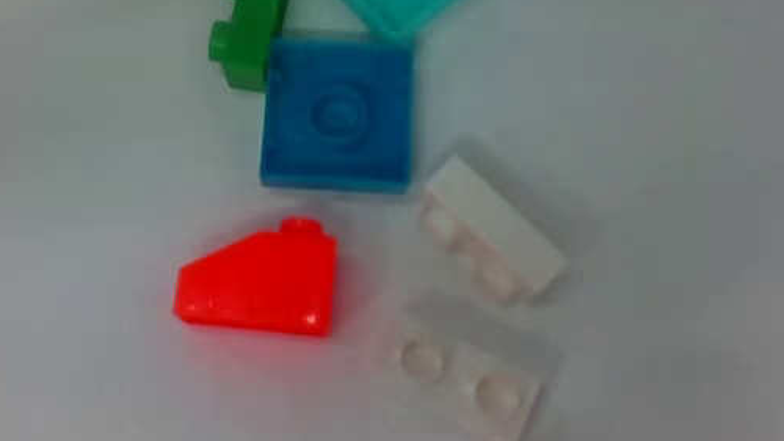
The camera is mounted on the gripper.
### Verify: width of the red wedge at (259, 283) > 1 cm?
Yes.

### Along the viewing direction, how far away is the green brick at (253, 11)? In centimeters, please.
20.9 cm.

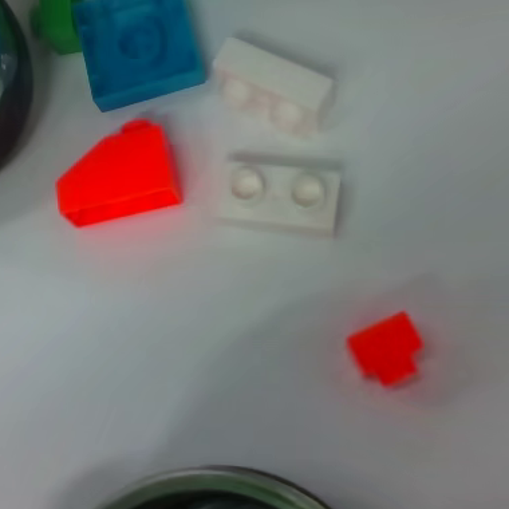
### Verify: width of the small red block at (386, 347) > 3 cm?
No.

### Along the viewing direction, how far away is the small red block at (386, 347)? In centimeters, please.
19.8 cm.

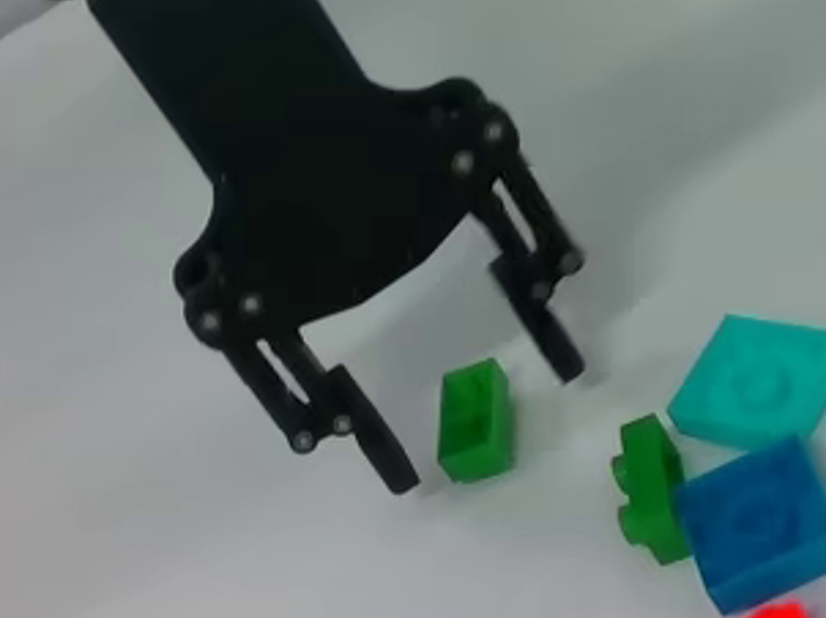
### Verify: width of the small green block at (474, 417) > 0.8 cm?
Yes.

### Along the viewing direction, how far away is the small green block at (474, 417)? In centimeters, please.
42.6 cm.

